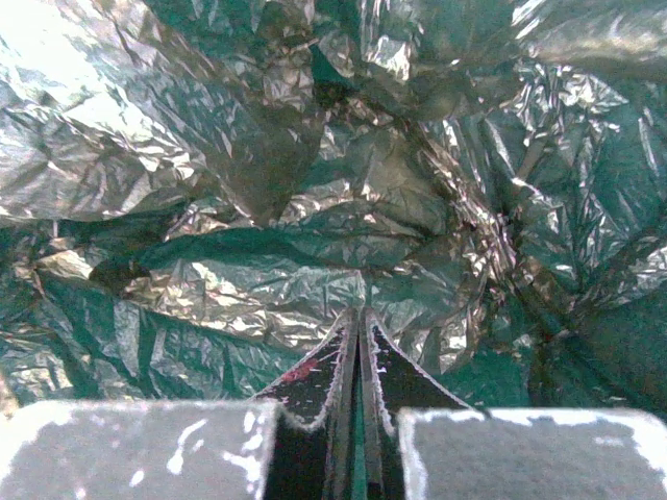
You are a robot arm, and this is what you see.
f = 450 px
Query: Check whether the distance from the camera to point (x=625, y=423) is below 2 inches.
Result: yes
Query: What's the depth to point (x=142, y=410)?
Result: roughly 1.4 inches
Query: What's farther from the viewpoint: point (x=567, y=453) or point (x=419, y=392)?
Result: point (x=419, y=392)
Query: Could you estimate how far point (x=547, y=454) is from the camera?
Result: roughly 1.2 inches
